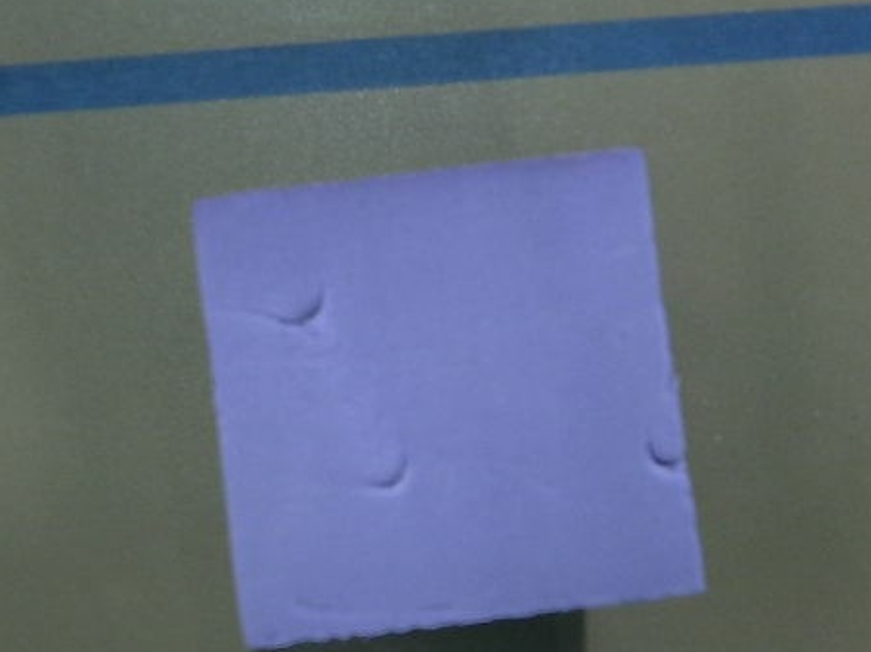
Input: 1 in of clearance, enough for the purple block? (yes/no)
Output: No
